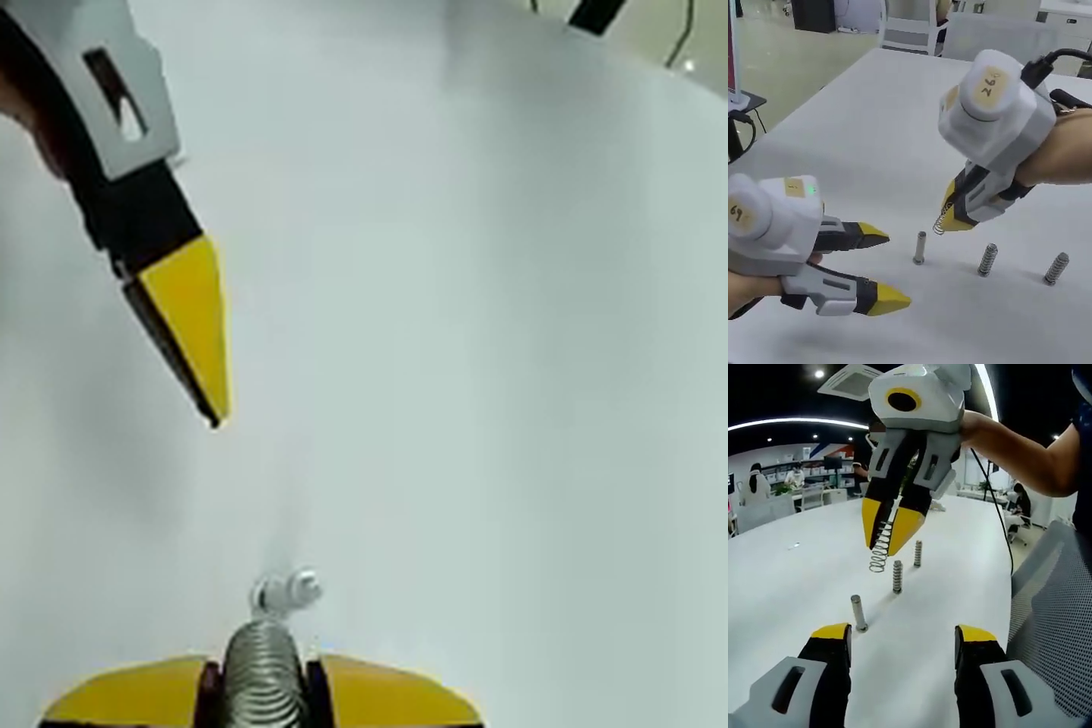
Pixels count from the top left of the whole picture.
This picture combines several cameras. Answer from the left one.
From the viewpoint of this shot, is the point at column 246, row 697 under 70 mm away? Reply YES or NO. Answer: NO
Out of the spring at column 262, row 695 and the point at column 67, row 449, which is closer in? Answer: spring at column 262, row 695
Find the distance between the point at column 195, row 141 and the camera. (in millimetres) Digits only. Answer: 306
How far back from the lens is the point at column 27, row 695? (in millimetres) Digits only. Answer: 190
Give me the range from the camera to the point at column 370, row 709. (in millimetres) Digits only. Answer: 89
